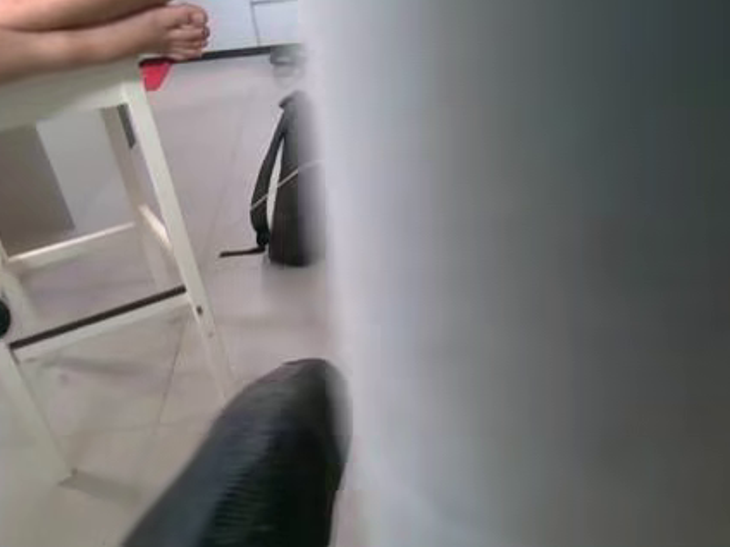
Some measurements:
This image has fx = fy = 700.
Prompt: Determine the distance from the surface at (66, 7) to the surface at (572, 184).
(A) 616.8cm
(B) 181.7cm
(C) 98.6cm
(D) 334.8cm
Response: C

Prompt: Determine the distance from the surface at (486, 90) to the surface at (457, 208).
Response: 1.2cm.

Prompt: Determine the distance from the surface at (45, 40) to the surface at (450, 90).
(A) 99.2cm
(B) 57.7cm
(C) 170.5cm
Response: A

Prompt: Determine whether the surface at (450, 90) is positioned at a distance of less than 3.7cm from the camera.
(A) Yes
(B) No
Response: B

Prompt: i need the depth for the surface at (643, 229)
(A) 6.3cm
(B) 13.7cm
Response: A

